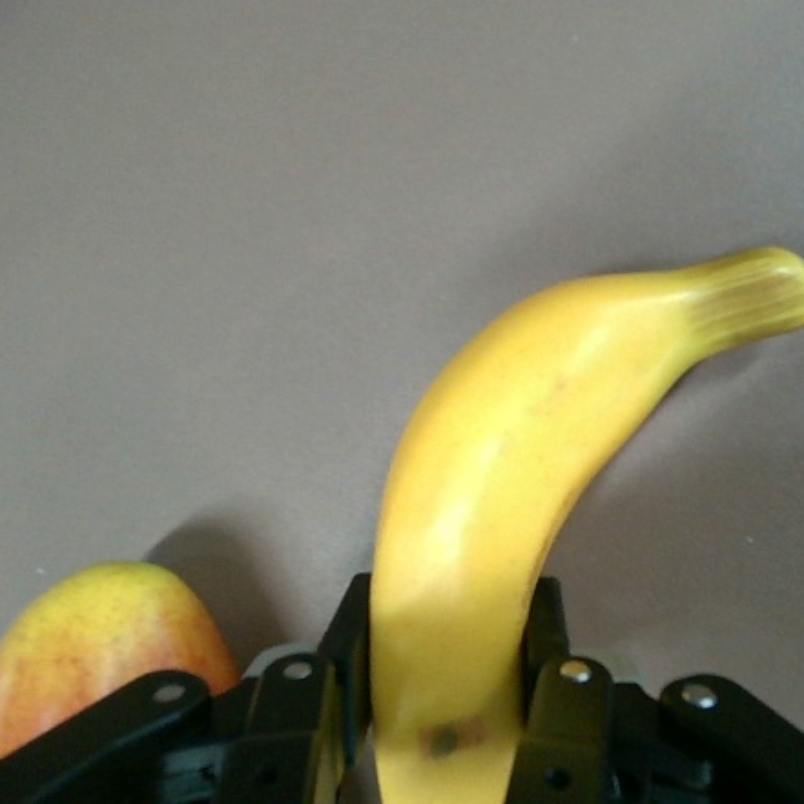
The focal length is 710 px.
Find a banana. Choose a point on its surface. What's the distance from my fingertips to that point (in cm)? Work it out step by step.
Where the fingertips would meet: pixel (453, 641), depth ≈ 16.4 cm
Banana: pixel (529, 422), depth ≈ 12.9 cm
Forward = object depth − fingertip depth = 12.9 − 16.4 = -3.5 cm
Right of the fingertips ≈ 1.6 cm
Down from the fingertips ≈ -5.4 cm
Distance = √(forward² + right² + down²) = √((-3.5)² + 1.6² + (-5.4)²) = 6.6 cm
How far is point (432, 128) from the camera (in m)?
0.174
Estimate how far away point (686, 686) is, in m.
0.112
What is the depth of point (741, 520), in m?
0.156
